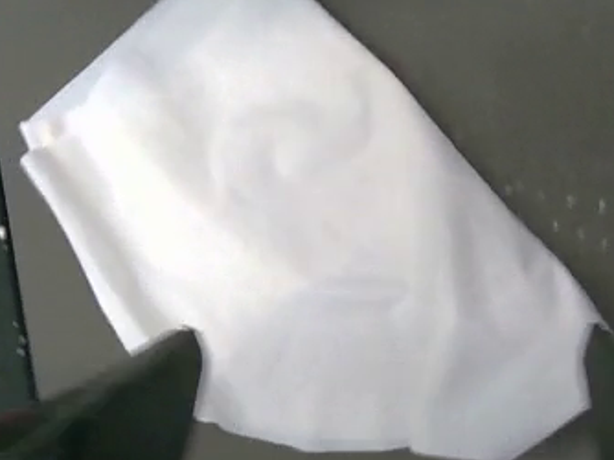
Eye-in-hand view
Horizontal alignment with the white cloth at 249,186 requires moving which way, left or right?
left
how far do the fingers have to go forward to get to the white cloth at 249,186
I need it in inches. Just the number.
5.1
